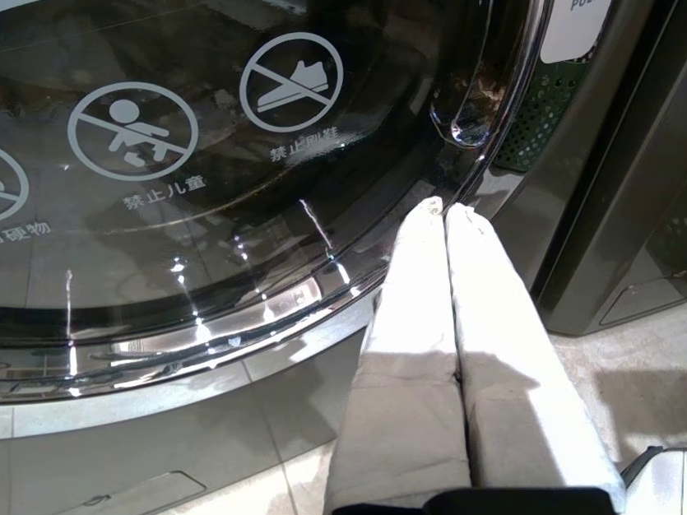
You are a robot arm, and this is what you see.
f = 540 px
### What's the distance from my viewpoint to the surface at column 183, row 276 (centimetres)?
34.4 cm

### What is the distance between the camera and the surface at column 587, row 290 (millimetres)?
644 mm

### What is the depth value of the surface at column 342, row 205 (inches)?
13.7 in

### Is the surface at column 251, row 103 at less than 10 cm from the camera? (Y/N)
N

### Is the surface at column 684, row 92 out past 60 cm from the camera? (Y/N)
N

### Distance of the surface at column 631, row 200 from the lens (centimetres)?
50.1 cm

